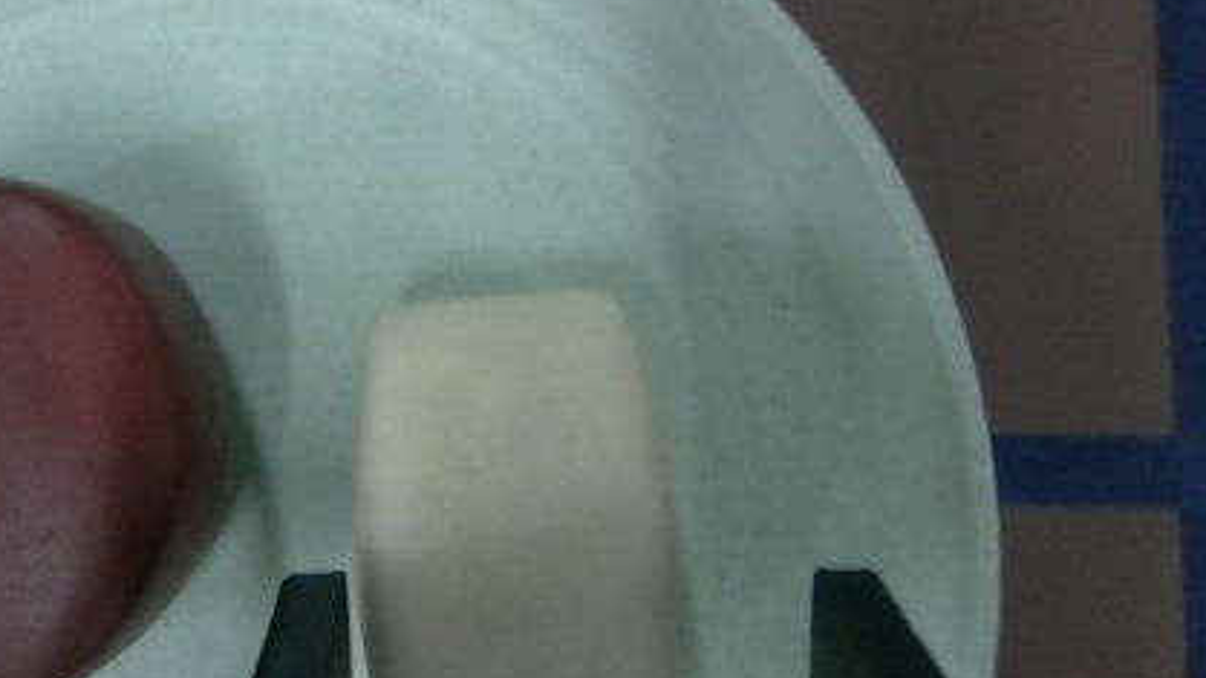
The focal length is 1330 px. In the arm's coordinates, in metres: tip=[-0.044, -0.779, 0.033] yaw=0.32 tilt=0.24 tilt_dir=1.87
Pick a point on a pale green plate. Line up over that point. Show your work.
Pale green plate: at (330, 24)
Going straight down, the gripper lands at: (578, 645)
Error right in the picture ~ -0.032 m
Error up in the picture ~ 0.081 m
Picture right, in the arm's axes = (cos(yaw), sin(yaw)) = (cos(0.32), sin(0.32)) = (0.949, 0.315)
Picture up, in the arm's axes = (-sin(yaw), cos(yaw)) = (-0.315, 0.949)
Move = error right * picture right + error up * picture up = -0.032 * (0.949, 0.315) + 0.081 * (-0.315, 0.949) = (-0.056, 0.067) m
New position = tip + move = (-0.044, -0.779) + (-0.056, 0.067) = (-0.100, -0.712) m
Length of the move = sqrt((-0.056)**2 + 0.067**2) = 0.087 m
Lined up before the move (within 0.02 m)? 0.087 >= 0.02, so no
